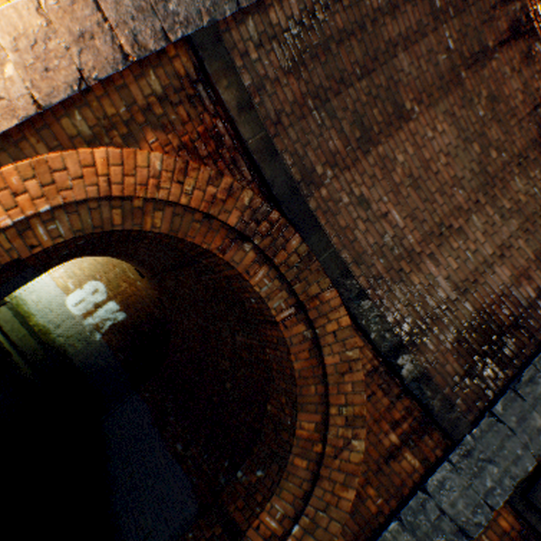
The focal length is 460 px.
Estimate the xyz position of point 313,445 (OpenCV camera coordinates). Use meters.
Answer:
(0.44, 1.78, 4.62)

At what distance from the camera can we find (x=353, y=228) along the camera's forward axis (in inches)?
201

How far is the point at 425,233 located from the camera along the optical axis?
5.43m

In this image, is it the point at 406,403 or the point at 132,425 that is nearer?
the point at 406,403

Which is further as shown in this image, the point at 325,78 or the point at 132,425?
the point at 132,425

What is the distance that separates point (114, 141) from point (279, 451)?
11.2ft

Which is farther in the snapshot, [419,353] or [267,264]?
[419,353]

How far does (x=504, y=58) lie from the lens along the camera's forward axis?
606 centimetres

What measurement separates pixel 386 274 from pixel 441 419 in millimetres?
1655

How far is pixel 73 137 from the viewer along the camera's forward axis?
3.76 meters

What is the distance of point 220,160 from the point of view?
4.42m

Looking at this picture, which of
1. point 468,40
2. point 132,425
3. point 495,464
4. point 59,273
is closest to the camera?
point 495,464

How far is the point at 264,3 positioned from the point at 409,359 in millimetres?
3872

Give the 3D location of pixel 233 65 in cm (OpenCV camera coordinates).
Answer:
(-34, -188, 424)

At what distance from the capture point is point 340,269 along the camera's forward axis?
4.88m

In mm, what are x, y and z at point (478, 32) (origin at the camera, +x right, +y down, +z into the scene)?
(2632, -3001, 5845)

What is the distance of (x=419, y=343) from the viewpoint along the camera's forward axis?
203 inches

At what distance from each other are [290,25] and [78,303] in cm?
1586

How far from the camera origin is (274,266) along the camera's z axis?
4.65 meters

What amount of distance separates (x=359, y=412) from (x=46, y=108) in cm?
390

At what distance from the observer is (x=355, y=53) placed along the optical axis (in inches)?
197

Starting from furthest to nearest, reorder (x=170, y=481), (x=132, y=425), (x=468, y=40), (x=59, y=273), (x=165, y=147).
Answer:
(x=59, y=273) → (x=132, y=425) → (x=170, y=481) → (x=468, y=40) → (x=165, y=147)

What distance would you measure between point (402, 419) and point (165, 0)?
4544mm
